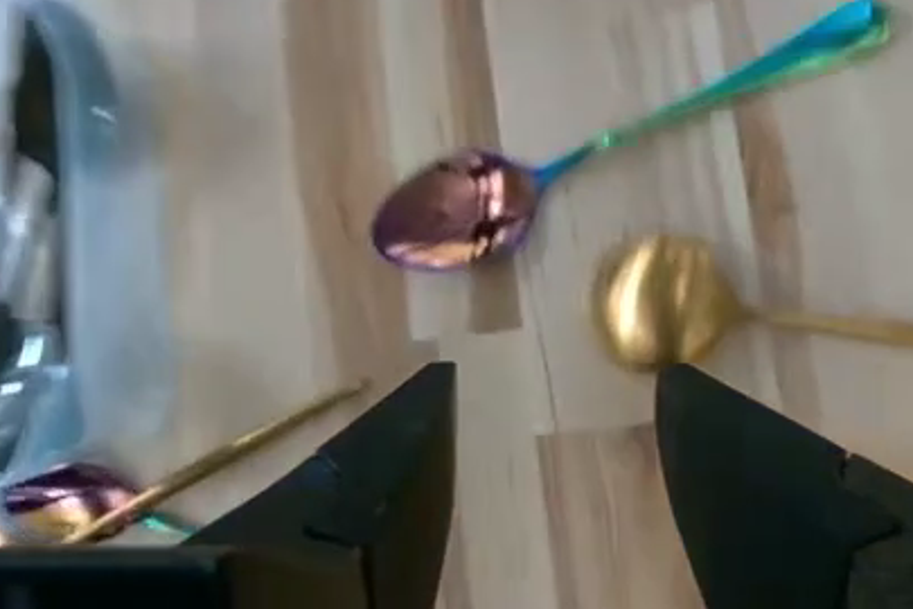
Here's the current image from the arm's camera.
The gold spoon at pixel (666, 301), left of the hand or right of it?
right
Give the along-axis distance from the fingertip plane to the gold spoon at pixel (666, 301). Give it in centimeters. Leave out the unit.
14.4
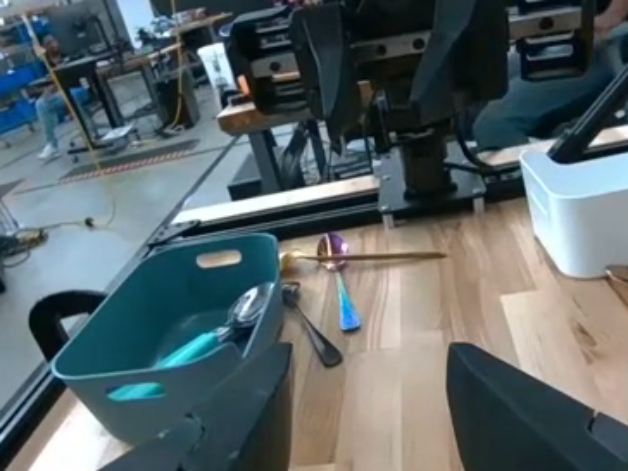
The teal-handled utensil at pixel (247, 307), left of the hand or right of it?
left
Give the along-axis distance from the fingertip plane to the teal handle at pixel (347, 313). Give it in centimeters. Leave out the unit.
38.6
